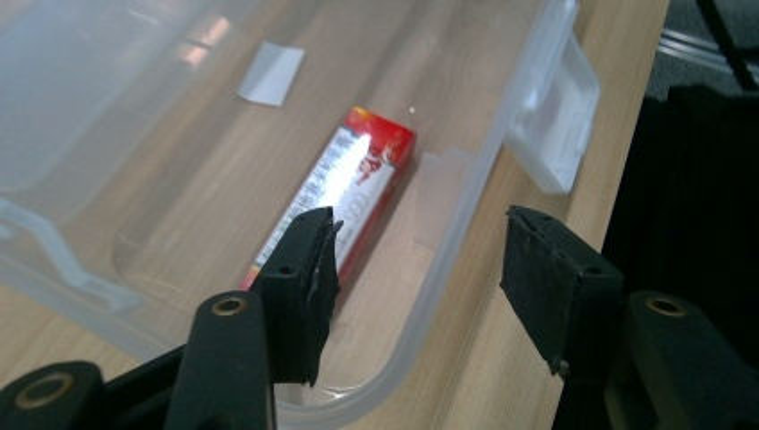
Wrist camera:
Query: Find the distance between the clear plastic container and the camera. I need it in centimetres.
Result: Around 24.2 cm
